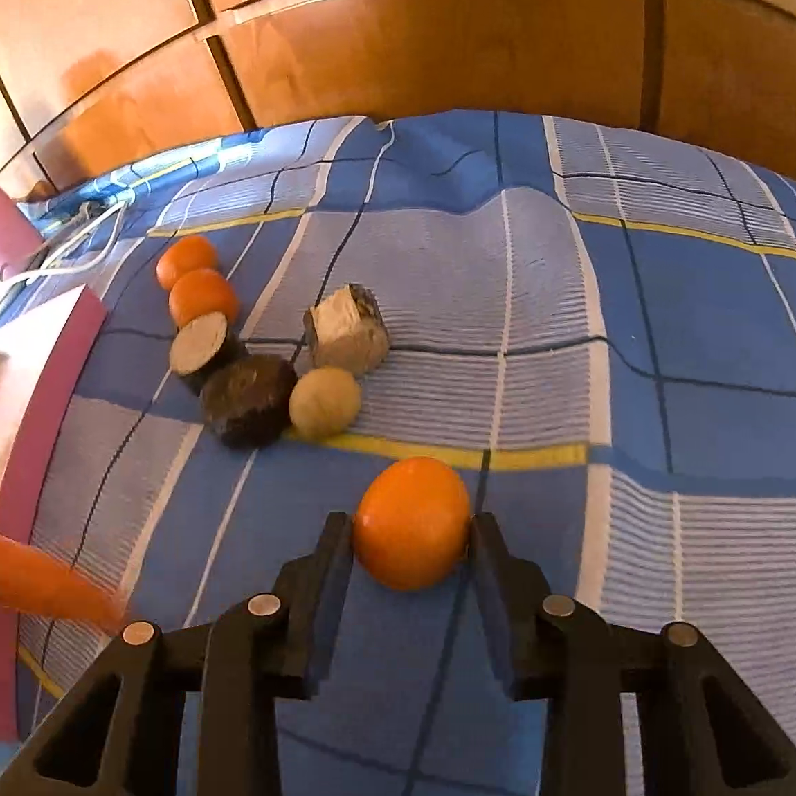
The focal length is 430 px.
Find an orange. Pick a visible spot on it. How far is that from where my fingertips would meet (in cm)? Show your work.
Where the fingertips would meet: at (412, 526), depth ≈ 12.9 cm
Orange: at (411, 529), depth ≈ 11.0 cm
Ahead = object depth - fingertip depth = 11.0 - 12.9 = -1.9 cm
Right of the fingertips ≈ -0.1 cm
Down from the fingertips ≈ -0.4 cm
Distance = √(ahead² + right² + down²) = √((-1.9)² + (-0.1)² + (-0.4)²) = 1.9 cm
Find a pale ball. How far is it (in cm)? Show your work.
Location: (324, 402)
Opposite edges: (325, 367), (325, 441)
Size in pixels = 441 - 367 = 74 px
Physical size ≈ 2.9 cm
Depth = focal length × physical size / size in pixels = 430 × 2.9 / 74 = 16.9 cm
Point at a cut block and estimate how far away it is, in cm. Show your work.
Location: (349, 333)
Opposite edges: (307, 340), (383, 324)
Size in pixels = √((383 - 307)² + (340 - 324)²) = 78 px
Physical size ≈ 3.1 cm
Depth = focal length × physical size / size in pixels = 430 × 3.1 / 78 = 17.1 cm
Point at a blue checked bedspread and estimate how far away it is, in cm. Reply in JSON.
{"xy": [695, 357], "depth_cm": 15.8}
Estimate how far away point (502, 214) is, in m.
0.208
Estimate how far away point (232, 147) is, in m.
0.361
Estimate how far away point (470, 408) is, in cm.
16.3
